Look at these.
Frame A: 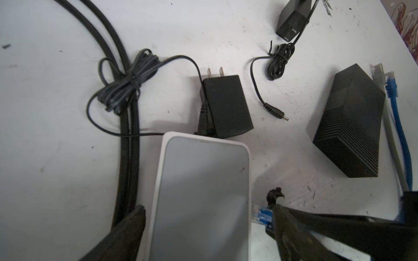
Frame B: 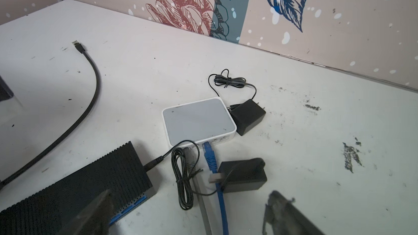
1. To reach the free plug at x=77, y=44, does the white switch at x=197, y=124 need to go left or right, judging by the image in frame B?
left
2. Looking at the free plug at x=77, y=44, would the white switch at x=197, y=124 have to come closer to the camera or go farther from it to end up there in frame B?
farther
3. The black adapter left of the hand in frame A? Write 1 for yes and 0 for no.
0
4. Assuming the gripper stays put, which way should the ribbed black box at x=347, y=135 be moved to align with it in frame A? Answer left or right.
left
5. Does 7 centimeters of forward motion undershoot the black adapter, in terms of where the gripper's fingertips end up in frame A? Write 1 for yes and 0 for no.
0
